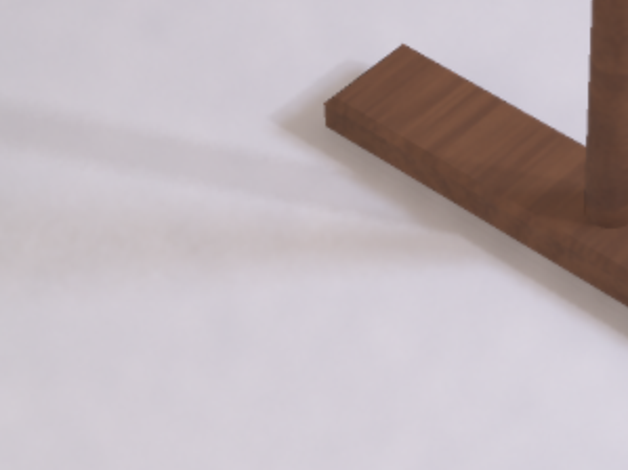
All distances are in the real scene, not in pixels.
A straight line from point (5, 22) to point (618, 395) would be 207 millimeters long.
From the look of it, point (618, 395) is 477 millimeters from the camera.
Measured from the camera, point (616, 284) is 491 millimeters away.
Point (160, 154) appears at a camera distance of 542 millimeters.
The estimated depth of point (486, 208) from the camera is 512 millimeters.
